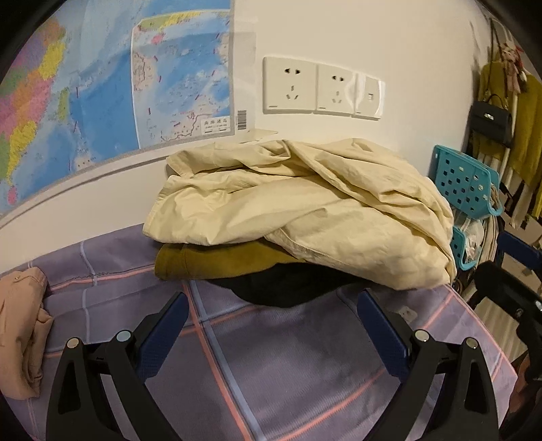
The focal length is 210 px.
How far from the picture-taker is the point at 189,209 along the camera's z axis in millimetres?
200

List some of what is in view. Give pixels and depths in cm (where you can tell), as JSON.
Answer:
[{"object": "cream garment", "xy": [305, 207], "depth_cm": 18.9}, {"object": "purple checked bed sheet", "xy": [288, 356], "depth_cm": 18.0}, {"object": "mustard garment", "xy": [210, 263], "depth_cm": 21.8}, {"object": "turquoise perforated basket", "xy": [464, 190]}, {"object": "pink garment", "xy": [20, 336]}, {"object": "black handbag", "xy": [491, 120]}]

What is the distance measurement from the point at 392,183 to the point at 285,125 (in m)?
0.193

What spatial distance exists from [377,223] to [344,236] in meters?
0.044

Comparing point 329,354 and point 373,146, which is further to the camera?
point 373,146

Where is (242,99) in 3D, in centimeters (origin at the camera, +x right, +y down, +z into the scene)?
(-4.1, -19.0, 25.4)

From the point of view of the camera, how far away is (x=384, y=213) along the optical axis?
0.206 metres

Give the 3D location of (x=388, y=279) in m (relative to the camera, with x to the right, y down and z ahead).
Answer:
(0.128, 0.051, 0.199)

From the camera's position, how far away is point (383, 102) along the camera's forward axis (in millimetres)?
338

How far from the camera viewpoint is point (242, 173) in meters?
0.232

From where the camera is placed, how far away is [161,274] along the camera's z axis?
0.242 m

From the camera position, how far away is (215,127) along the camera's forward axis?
0.264 m

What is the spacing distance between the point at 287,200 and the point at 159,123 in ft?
0.670

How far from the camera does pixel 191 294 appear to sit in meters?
0.238

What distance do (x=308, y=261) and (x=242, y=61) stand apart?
0.276 m

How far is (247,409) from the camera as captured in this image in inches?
5.27

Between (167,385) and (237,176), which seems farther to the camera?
(237,176)

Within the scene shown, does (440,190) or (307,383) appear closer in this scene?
(307,383)
